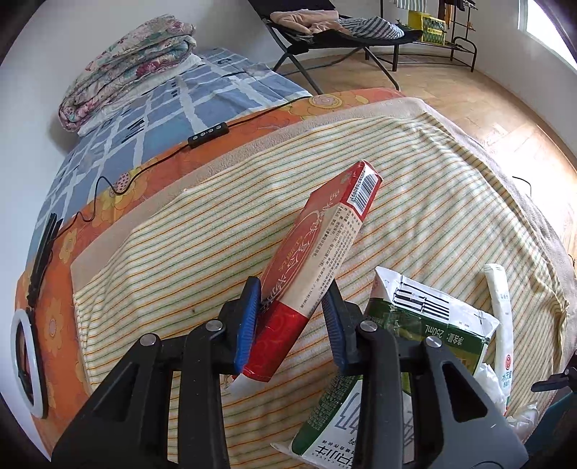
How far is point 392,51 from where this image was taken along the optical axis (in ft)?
4.334

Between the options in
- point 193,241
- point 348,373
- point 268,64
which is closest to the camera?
point 348,373

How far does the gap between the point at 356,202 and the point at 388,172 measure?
0.140m

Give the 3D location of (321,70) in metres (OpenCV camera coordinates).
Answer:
(0.214, -1.058, 1.214)

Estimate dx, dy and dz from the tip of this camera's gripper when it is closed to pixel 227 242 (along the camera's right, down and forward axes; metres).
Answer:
(-0.056, -0.021, 0.064)

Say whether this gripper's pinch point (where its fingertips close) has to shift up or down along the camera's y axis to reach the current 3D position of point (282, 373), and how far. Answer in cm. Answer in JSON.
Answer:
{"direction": "down", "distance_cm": 7.0}

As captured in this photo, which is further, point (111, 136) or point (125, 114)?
point (125, 114)

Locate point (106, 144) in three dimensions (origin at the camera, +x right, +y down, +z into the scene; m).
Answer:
(-0.568, -0.259, 0.480)

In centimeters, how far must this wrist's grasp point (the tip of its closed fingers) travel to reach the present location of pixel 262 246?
6.6

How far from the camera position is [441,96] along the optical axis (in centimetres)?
95.7

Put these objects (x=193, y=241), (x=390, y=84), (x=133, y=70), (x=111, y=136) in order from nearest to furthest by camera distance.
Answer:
(x=193, y=241) < (x=111, y=136) < (x=133, y=70) < (x=390, y=84)

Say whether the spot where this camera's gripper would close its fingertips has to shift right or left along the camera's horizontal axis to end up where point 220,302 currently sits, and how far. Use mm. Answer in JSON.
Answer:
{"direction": "left", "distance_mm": 56}

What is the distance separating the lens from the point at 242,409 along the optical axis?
121 mm

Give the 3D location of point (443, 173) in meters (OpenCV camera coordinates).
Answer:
(0.184, -0.065, 0.214)

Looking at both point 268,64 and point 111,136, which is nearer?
point 111,136

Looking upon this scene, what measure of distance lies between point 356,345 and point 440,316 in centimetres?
6.3

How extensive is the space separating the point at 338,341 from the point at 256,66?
723 mm

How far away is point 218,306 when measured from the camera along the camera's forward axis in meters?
0.167

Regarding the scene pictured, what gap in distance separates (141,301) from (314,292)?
169 millimetres

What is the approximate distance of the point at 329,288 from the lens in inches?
4.13

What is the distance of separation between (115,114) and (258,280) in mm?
1041

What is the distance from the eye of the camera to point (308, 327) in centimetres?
15.2

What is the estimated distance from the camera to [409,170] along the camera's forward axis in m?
0.220

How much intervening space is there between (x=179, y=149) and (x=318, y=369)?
35.7 centimetres

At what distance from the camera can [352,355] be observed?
0.211 feet

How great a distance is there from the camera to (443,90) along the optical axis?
3.323ft

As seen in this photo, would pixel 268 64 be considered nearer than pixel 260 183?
No
